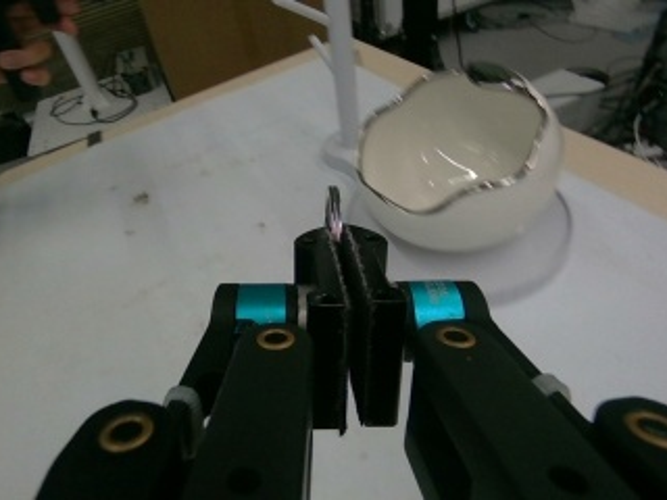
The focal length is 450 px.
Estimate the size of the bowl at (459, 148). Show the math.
True size ≈ 12.8 cm
Opposite edges: (359, 176), (561, 144)
Size in the image = sqrt((561 - 359)^2 + (176 - 144)^2) = 205 px
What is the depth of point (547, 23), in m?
2.140
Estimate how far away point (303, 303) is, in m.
0.088
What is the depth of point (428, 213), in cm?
27.6
